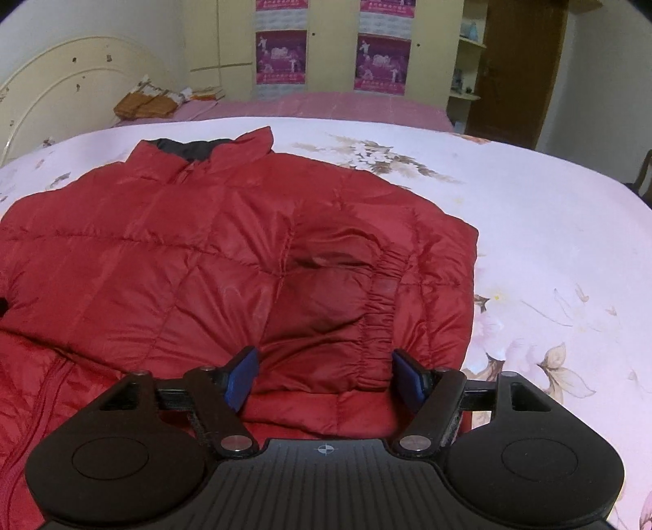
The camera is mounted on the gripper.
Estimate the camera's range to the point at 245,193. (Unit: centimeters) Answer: Somewhere near 23.8 centimeters.
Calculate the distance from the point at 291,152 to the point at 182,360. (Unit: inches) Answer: Best guess: 11.8 inches.
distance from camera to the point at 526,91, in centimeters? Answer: I'd estimate 201.6 centimeters.
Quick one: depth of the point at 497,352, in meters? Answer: That's 0.169 meters.
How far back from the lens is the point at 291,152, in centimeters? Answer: It's 36.2 centimeters away.
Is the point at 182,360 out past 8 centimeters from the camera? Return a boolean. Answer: true
